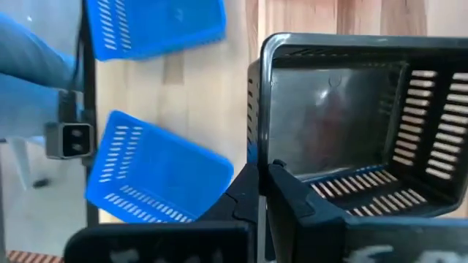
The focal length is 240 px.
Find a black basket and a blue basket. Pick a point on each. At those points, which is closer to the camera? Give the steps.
Black basket: pixel (358, 108), depth ≈ 17.2 cm
Blue basket: pixel (142, 28), depth ≈ 29.9 cm
Compare the depths: 17.2 < 29.9
Answer: black basket
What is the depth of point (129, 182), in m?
0.32
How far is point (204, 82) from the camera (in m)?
0.29
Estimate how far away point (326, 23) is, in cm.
26.0
